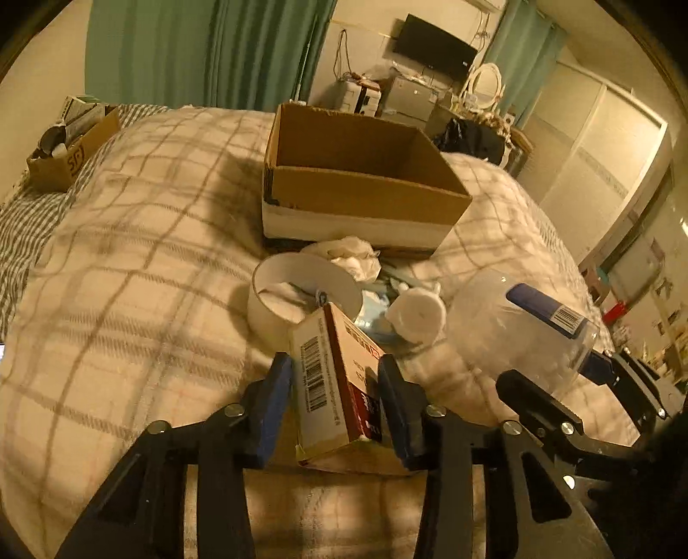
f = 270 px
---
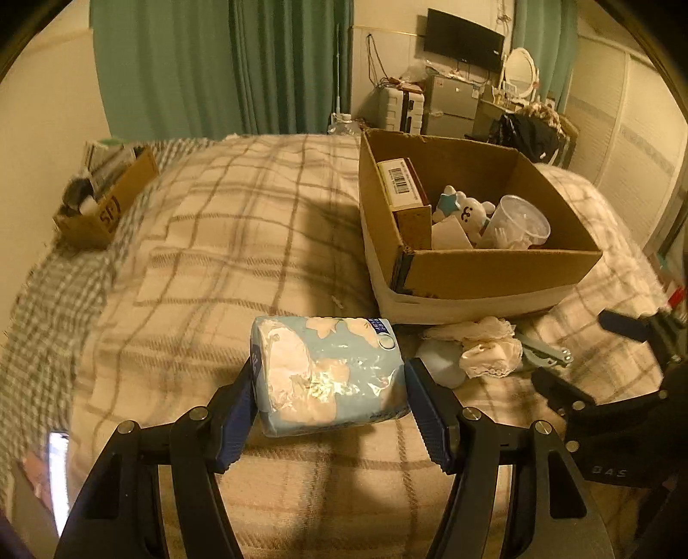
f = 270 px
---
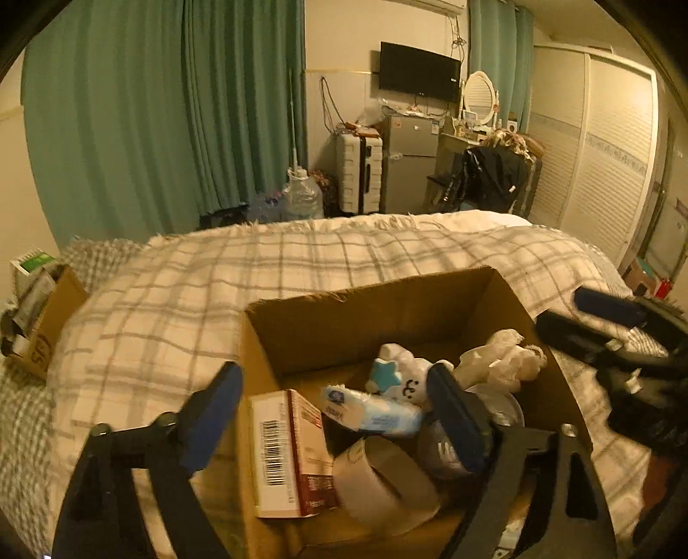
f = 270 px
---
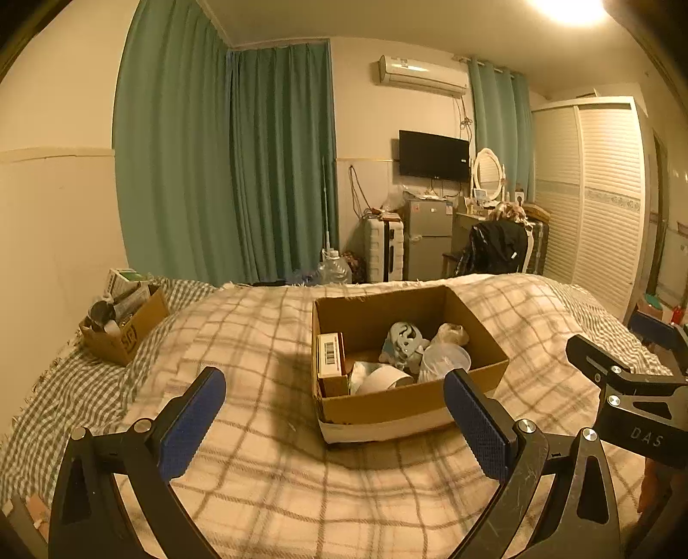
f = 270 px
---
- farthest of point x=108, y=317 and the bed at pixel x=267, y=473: Point x=108, y=317.
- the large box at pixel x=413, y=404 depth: 10 inches.
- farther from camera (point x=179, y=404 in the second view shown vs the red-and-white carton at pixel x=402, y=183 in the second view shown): The red-and-white carton at pixel x=402, y=183 in the second view shown.
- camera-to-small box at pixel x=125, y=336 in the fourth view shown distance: 17 inches.
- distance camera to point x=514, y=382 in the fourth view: 12 inches.
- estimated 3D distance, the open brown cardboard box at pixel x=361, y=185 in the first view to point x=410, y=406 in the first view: 8 inches.
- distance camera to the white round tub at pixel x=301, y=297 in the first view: 9 inches.
